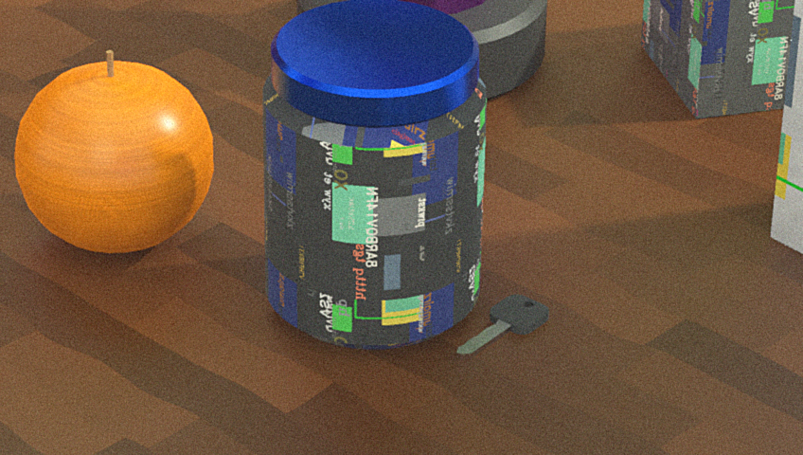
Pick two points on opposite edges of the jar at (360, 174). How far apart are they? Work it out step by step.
Real span ≈ 7.9 cm
Endpoints: (264, 174), (483, 174)
Apparent span = 483 - 264 = 219 px
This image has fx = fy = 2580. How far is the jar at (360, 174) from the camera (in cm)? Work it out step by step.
Depth = focal length * real span / apparent span = 2580 * 7.9 / 219 = 93.1 cm
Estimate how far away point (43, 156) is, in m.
0.961
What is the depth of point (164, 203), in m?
0.966
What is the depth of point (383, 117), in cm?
89.0
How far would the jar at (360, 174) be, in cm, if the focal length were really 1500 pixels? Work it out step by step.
Depth = focal length * real span / apparent span = 1500 * 7.9 / 219 = 54.1 cm
